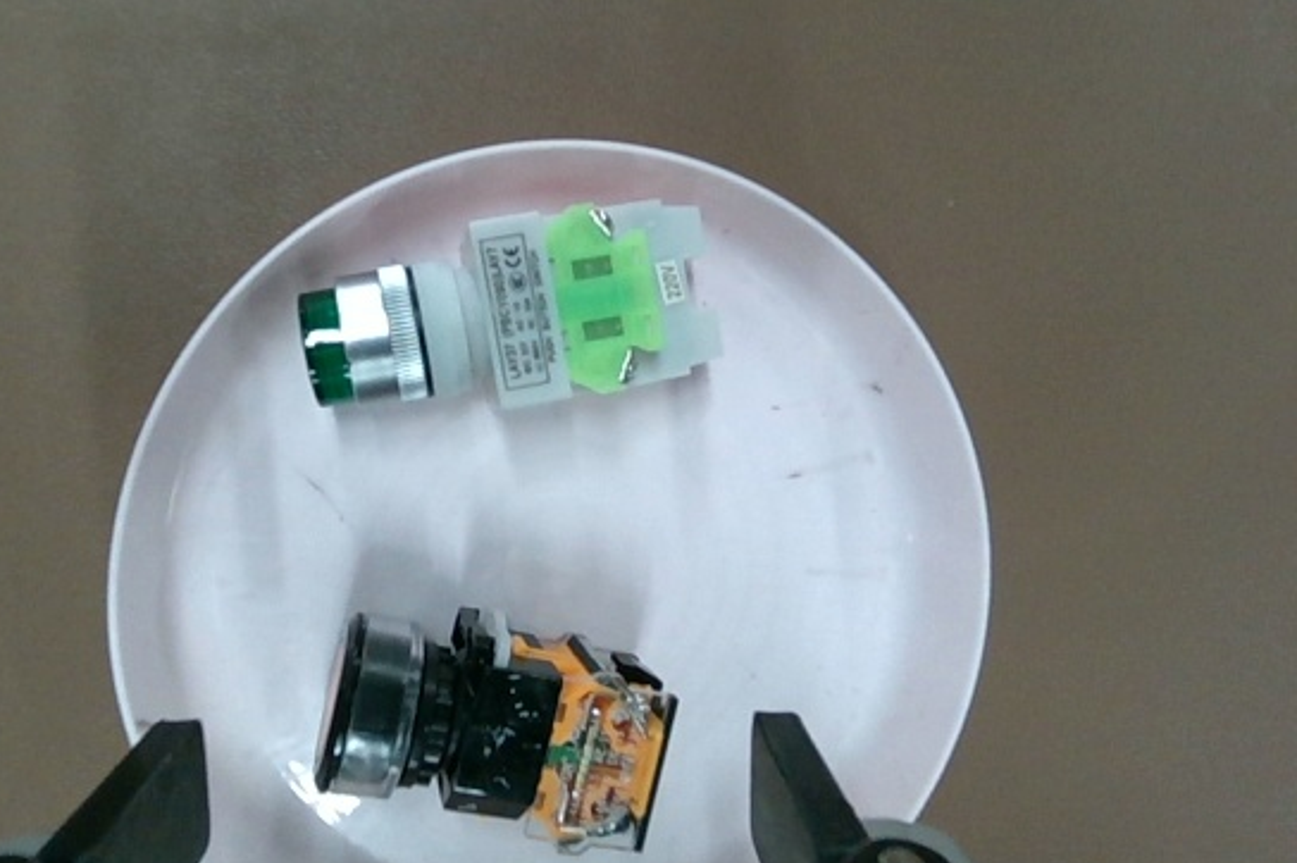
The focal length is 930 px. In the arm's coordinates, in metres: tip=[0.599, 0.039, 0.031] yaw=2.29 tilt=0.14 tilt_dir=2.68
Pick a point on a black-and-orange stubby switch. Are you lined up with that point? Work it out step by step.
Black-and-orange stubby switch: at (499, 733)
Spot straight below the gripper: (479, 712)
Offset right in the picture ≈ 0.004 m
Offset up in the picture ≈ -0.005 m
Picture right, in the arm's axes = (cos(yaw), sin(yaw)) = (cos(2.29), sin(2.29)) = (-0.659, 0.752)
Picture up, in the arm's axes = (-sin(yaw), cos(yaw)) = (-0.752, -0.659)
Move = offset right × picture right + offset up × picture up = 0.004 × (-0.659, 0.752) + (-0.005) × (-0.752, -0.659) = (0.001, 0.006) m
Goal = tip + move = (0.599, 0.039) + (0.001, 0.006) = (0.600, 0.045) m
Distance to move = √(0.001² + 0.006²) = 0.006 m
Lined up (within 0.02 m)? 0.006 < 0.02, so yes
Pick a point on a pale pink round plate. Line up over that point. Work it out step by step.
Pale pink round plate: at (892, 427)
Spot straight below the gripper: (479, 712)
Offset right in the picture ≈ 0.098 m
Offset up in the picture ≈ 0.050 m
Picture right, in the arm's axes = (cos(yaw), sin(yaw)) = (cos(2.29), sin(2.29)) = (-0.659, 0.752)
Picture up, in the arm's axes = (-sin(yaw), cos(yaw)) = (-0.752, -0.659)
Move = offset right × picture right + offset up × picture up = 0.098 × (-0.659, 0.752) + 0.050 × (-0.752, -0.659) = (-0.102, 0.041) m
Goal = tip + move = (0.599, 0.039) + (-0.102, 0.041) = (0.497, 0.080) m
Distance to move = √((-0.102)² + 0.041²) = 0.110 m
Lined up to begin with (within 0.02 m)? 0.110 ≥ 0.02, so no
